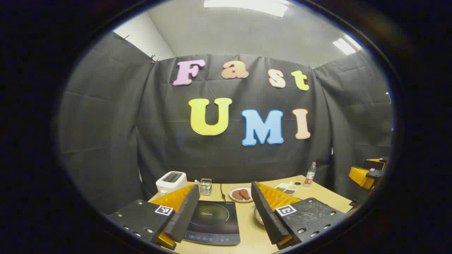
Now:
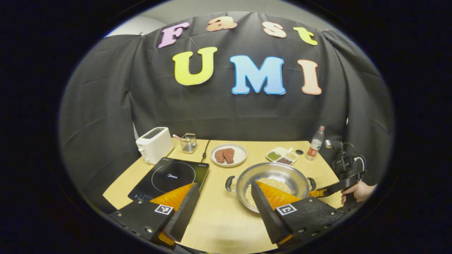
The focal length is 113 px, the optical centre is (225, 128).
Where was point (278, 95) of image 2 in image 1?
[277, 143]
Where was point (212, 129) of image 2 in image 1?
[222, 175]
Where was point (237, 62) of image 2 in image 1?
[247, 116]
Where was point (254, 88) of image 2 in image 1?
[260, 139]
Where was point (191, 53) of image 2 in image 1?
[208, 101]
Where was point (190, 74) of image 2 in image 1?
[206, 124]
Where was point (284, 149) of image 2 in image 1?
[285, 184]
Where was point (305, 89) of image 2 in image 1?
[298, 136]
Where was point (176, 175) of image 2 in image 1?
[210, 213]
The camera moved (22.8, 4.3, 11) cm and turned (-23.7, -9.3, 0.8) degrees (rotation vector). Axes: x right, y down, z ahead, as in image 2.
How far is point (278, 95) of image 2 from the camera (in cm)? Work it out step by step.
Match in image 1: (277, 143)
Lens distortion: too large to triangulate
Estimated depth ~ 66.8 cm
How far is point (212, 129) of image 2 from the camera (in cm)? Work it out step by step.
Match in image 1: (222, 175)
Lens distortion: too large to triangulate
Estimated depth ~ 82.7 cm
